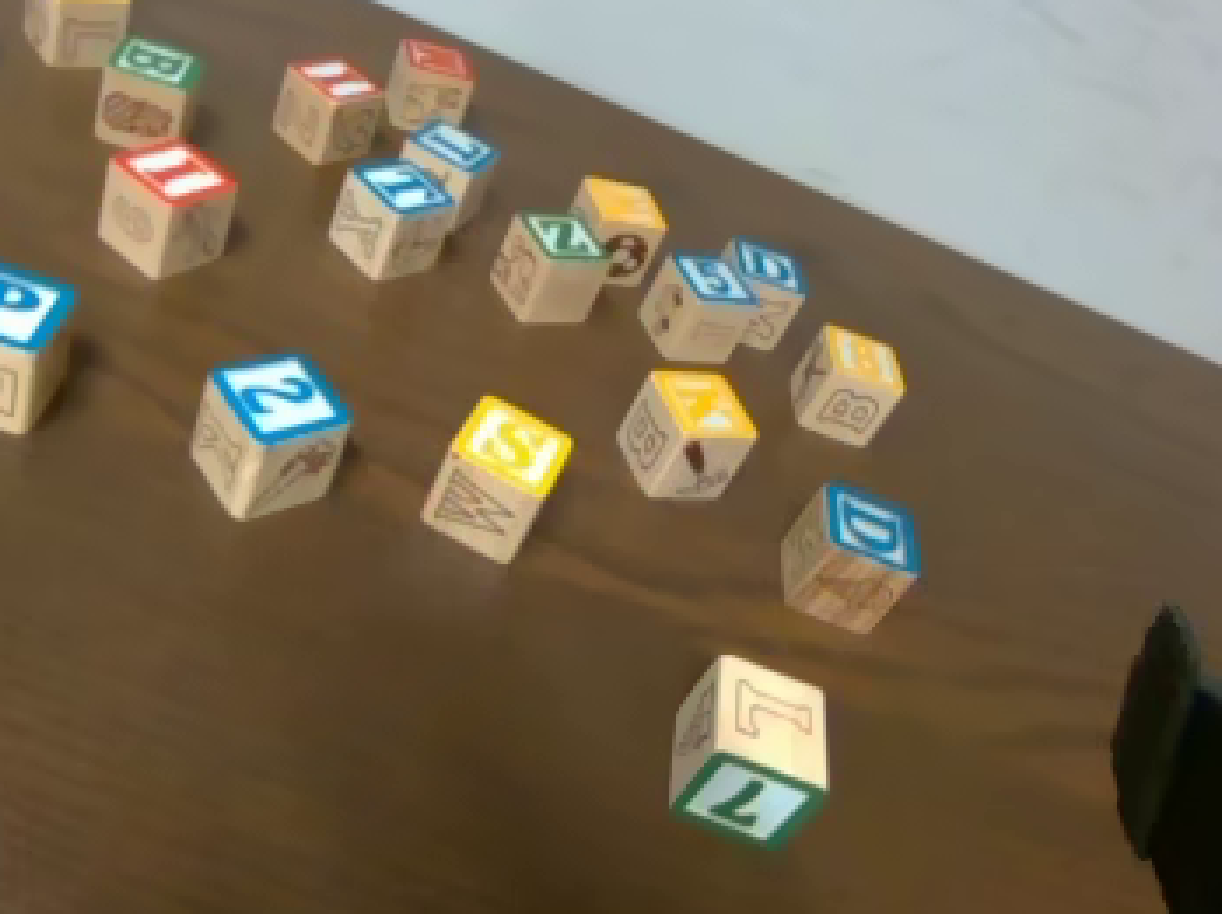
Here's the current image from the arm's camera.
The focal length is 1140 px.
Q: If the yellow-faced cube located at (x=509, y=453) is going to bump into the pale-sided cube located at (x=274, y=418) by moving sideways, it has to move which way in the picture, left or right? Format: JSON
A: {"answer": "left"}
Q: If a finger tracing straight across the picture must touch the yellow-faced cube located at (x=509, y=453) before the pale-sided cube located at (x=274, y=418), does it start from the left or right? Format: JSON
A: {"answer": "right"}
